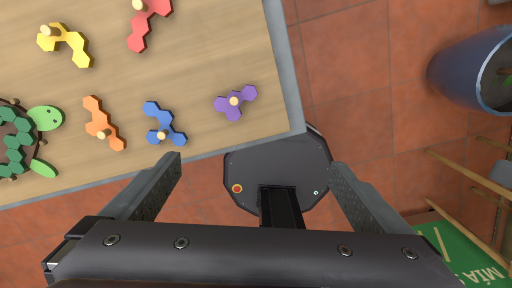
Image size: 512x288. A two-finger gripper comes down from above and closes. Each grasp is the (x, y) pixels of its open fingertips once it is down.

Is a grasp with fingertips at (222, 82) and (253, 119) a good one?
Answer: Yes

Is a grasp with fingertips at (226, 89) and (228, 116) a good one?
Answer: No

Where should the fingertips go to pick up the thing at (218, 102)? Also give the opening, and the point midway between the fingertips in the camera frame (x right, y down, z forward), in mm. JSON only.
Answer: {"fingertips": [[224, 86], [249, 112]], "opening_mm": 60, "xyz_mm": [-31, -75, 369]}

